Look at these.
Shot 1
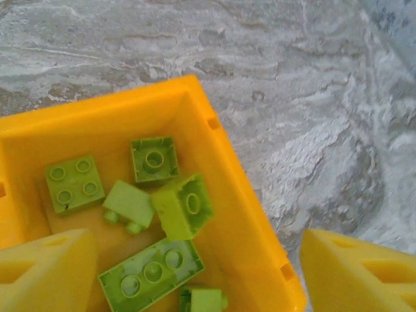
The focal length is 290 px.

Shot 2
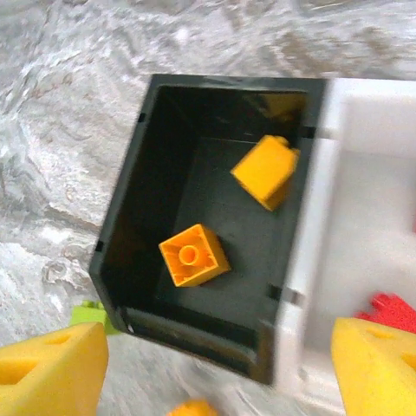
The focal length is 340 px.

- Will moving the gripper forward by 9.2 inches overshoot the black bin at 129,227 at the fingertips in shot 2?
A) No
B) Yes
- B
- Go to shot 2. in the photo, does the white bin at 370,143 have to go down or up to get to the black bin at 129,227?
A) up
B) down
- B
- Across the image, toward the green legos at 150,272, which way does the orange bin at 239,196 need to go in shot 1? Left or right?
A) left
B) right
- A
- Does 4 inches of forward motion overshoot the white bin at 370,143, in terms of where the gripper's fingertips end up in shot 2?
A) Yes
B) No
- B
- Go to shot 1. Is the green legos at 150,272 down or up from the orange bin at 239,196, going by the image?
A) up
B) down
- B
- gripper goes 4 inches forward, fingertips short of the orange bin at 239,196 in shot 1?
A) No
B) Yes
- A
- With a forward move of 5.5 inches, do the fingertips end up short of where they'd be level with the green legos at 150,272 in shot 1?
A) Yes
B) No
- B
